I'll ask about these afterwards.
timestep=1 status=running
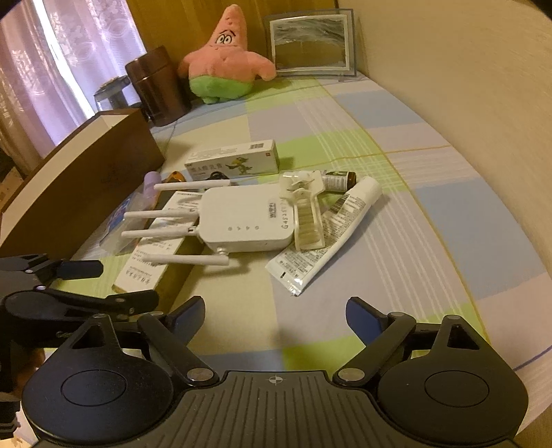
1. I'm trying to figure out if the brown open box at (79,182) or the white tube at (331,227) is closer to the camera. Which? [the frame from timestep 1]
white tube
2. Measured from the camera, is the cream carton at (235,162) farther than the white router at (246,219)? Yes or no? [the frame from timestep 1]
Yes
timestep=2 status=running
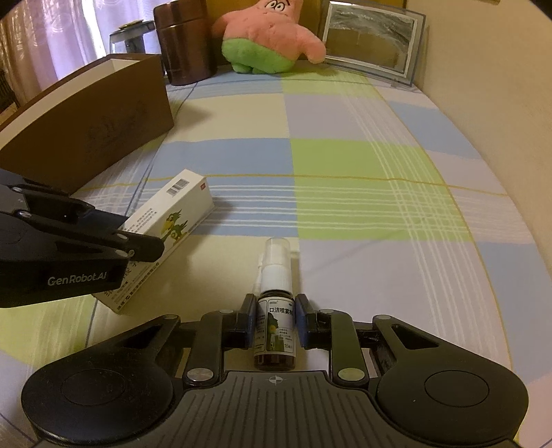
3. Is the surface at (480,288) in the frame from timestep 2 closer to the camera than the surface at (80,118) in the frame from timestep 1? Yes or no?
Yes
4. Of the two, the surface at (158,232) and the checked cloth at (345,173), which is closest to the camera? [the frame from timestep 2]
surface at (158,232)
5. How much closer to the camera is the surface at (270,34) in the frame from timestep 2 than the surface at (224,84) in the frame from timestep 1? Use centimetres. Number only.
12.9
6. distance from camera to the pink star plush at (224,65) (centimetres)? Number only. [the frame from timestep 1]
44.9
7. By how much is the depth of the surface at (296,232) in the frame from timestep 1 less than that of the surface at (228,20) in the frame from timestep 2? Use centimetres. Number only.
15.5
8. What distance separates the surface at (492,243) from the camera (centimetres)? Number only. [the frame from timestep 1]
20.0
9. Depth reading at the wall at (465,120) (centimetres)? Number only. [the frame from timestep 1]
25.1
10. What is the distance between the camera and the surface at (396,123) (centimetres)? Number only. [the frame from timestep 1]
35.2
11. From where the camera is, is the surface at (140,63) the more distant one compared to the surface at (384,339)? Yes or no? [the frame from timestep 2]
Yes
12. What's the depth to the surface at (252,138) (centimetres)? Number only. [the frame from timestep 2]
29.6
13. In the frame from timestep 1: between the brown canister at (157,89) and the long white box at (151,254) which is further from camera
brown canister
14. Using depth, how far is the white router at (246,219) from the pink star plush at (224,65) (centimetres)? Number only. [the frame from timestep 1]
41.6
